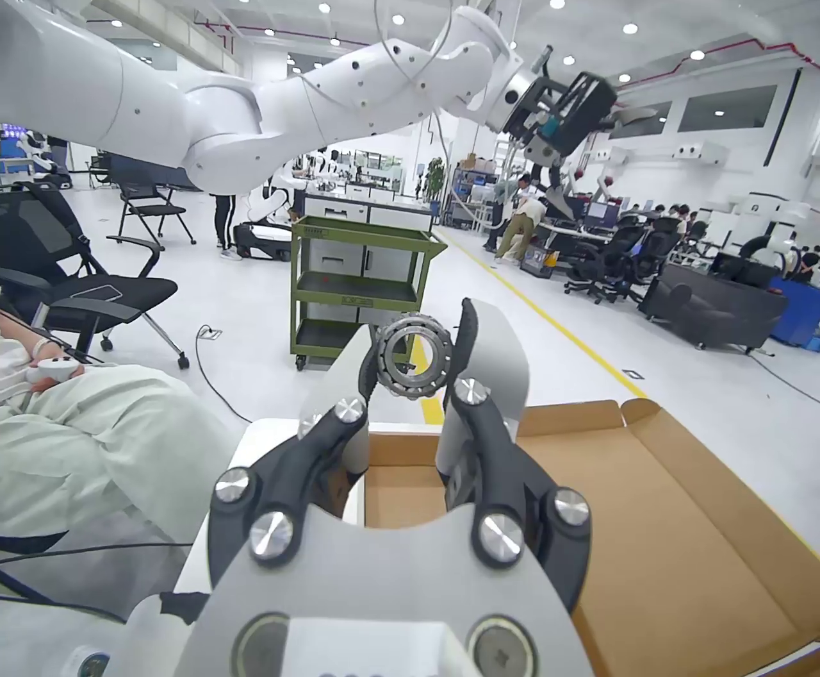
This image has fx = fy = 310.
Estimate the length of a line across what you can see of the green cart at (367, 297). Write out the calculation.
Actual size ≈ 62.9 cm
Edge pixels: (290, 292), (421, 301)
Apparent size = sqrt((421 - 290)^2 + (301 - 292)^2) = 131 px
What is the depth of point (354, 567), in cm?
5.5
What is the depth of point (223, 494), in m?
0.069
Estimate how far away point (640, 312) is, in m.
3.353
